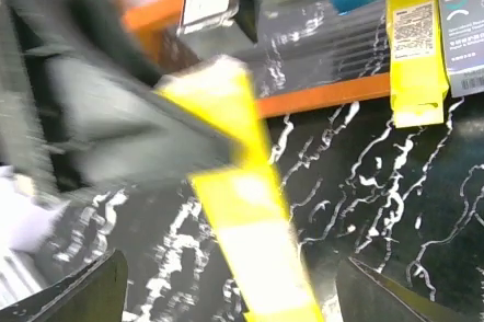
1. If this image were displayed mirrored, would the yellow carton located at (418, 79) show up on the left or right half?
left
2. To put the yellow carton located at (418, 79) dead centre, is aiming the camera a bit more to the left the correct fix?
no
